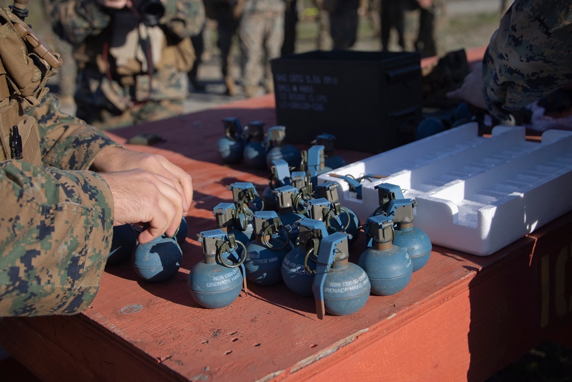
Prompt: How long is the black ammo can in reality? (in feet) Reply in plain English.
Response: The longest side of the black ammo can is approximately 1.0 ft.

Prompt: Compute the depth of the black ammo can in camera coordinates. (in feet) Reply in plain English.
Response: Along the camera's viewing axis, the black ammo can is 5.8 ft out.

